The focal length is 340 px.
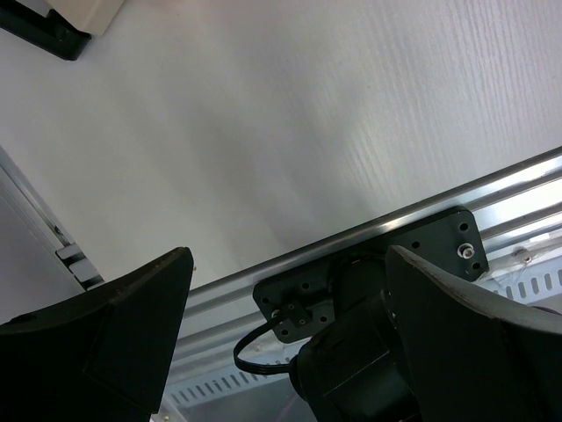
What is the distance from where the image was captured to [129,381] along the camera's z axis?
9.4 cm

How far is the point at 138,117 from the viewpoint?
10.41 inches

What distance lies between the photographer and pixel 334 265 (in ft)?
0.976

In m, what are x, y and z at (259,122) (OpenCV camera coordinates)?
(-0.020, -0.068, 0.261)

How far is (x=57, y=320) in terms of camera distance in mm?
73

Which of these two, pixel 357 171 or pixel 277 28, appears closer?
pixel 277 28

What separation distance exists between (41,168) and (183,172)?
121 millimetres

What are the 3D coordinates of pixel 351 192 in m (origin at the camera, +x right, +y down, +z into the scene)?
(0.054, -0.015, 0.281)

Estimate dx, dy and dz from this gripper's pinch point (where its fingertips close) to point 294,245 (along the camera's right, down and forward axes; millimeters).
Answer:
(7, 11, 153)

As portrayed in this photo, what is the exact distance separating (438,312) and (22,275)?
38.4 centimetres

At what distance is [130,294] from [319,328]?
0.259 m

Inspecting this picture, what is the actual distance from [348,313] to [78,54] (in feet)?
0.829

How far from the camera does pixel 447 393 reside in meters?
0.092

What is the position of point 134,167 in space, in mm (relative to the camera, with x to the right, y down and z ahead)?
(-124, -36, 281)

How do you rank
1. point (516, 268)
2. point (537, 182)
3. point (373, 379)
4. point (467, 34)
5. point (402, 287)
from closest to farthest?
point (402, 287) → point (373, 379) → point (467, 34) → point (537, 182) → point (516, 268)

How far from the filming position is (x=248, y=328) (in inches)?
13.41

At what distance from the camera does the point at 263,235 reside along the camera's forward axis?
0.300 meters

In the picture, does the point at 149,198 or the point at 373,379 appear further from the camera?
the point at 149,198

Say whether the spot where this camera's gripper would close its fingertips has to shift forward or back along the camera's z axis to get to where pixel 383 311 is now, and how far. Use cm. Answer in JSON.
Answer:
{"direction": "forward", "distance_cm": 3.4}

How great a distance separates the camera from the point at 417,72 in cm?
24.2

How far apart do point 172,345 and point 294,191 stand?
17.7 centimetres

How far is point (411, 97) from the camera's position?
0.249 metres

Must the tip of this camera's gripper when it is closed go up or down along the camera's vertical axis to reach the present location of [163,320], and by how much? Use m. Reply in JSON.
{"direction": "down", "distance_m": 0.018}

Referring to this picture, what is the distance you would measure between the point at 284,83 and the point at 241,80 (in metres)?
0.032

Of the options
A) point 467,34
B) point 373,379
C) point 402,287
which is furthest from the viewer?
point 467,34

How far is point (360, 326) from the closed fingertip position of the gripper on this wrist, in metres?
0.071
